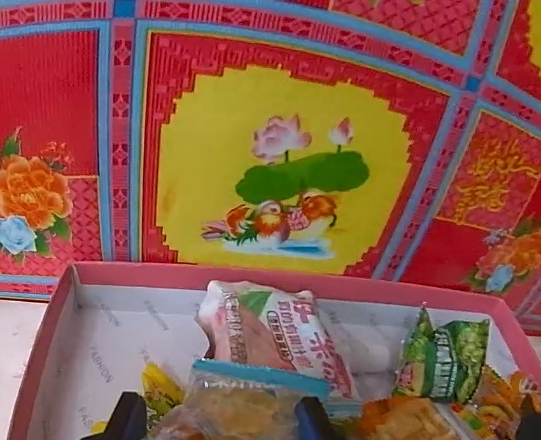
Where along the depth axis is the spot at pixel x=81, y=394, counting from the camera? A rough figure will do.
Close to 15 centimeters.
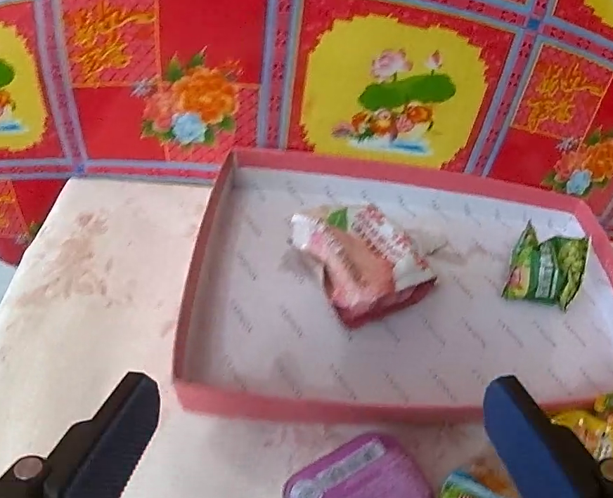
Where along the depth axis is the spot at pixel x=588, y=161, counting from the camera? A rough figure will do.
Close to 28 centimeters.
